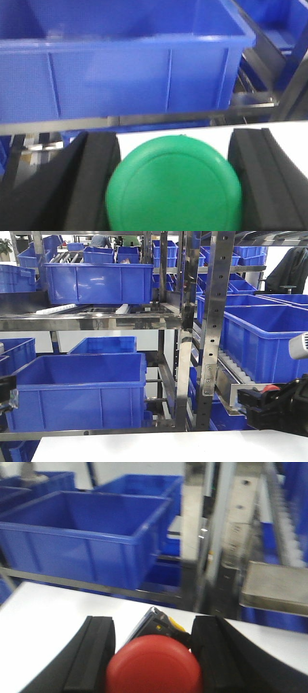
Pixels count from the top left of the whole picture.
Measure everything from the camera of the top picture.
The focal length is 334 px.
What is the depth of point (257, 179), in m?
0.090
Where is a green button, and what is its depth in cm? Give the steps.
Location: (174, 191)
Edge pixels: (107, 190), (241, 190)
Size in the image = 241 - 107 = 134 px
Real size ≈ 3.7 cm
Depth = focal length × real size / size in the image = 334 × 3.7 / 134 = 9.2 cm
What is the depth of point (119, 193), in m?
0.091
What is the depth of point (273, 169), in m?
0.094
